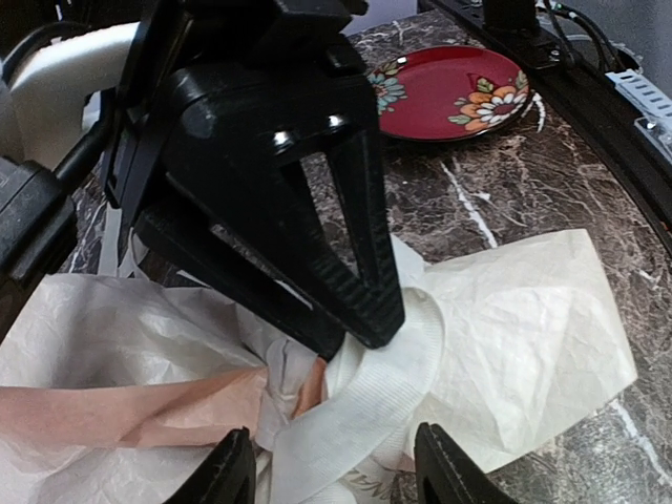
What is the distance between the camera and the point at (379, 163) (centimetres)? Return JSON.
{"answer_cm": 10.2}
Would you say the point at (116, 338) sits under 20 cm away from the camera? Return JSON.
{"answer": true}
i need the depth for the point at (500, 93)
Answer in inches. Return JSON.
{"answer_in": 10.6}
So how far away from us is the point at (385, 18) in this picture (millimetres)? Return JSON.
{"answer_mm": 500}
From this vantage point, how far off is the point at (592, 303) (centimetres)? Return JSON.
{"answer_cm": 9.5}
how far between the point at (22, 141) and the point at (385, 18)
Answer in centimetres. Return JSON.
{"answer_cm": 59.2}
